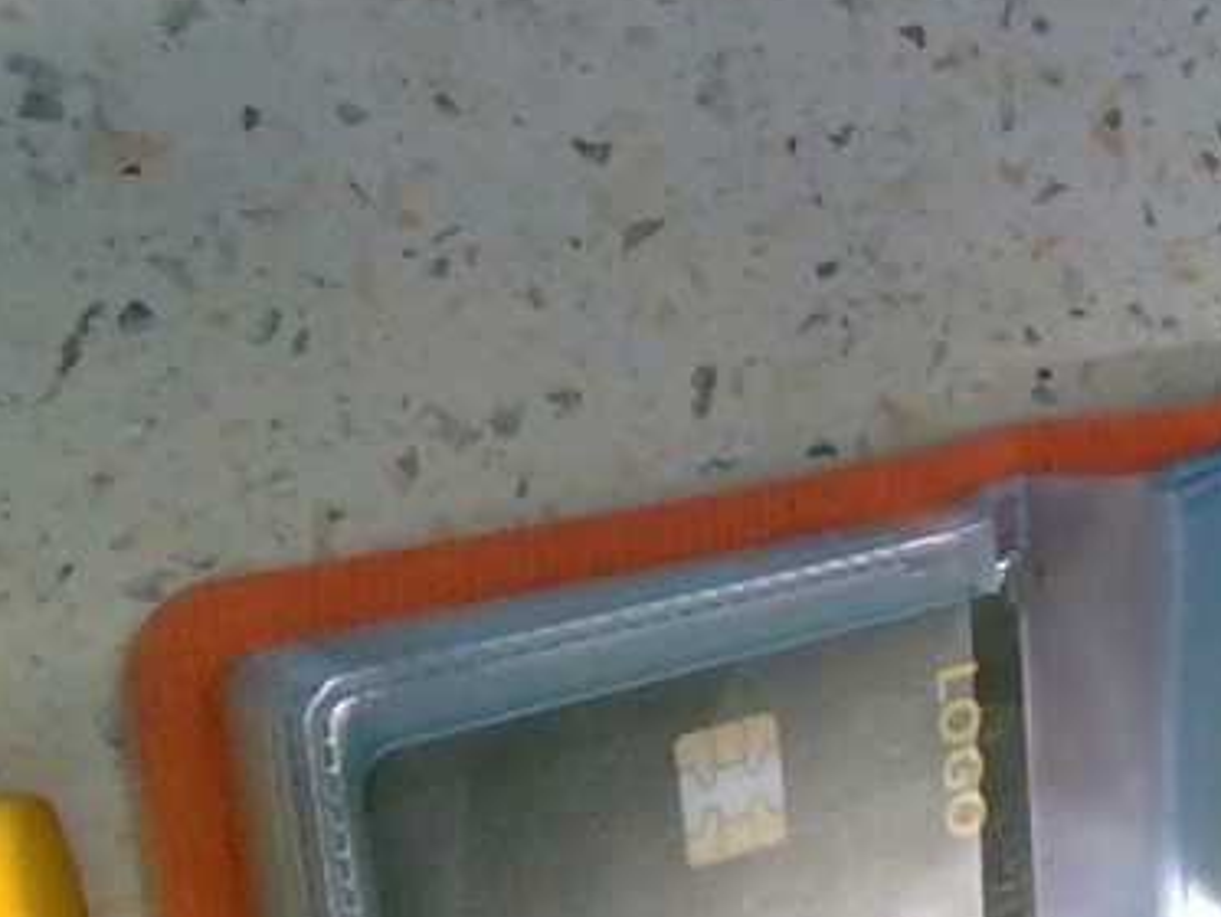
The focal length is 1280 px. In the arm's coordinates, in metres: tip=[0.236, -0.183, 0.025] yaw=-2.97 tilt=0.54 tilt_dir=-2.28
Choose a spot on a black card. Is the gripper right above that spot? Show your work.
Black card: pixel (682, 908)
Going straight down, the gripper lands at: (661, 838)
Error right in the picture ≈ 0.002 m
Error up in the picture ≈ -0.006 m
Picture right, in the arm's axes = (cos(yaw), sin(yaw)) = (cos(-2.97), sin(-2.97)) = (-0.985, -0.171)
Picture up, in the arm's axes = (-sin(yaw), cos(yaw)) = (0.171, -0.985)
Move = error right * picture right + error up * picture up = 0.002 * (-0.985, -0.171) + (-0.006) * (0.171, -0.985) = (-0.003, 0.006) m
Goal = tip + move = (0.236, -0.183) + (-0.003, 0.006) = (0.233, -0.177) m
Length of the move = sqrt((-0.003)^2 + 0.006^2) = 0.007 m
Lined up (within 0.02 m)? 0.007 < 0.02, so yes
